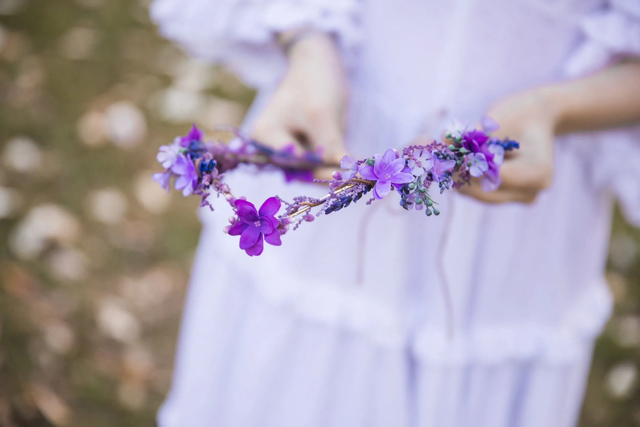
[INFO] the flower crown seen at (342,187) real-world length: 183 millimetres
[INFO] the purple flower seen at (256,225) longest dimension: 31 millimetres
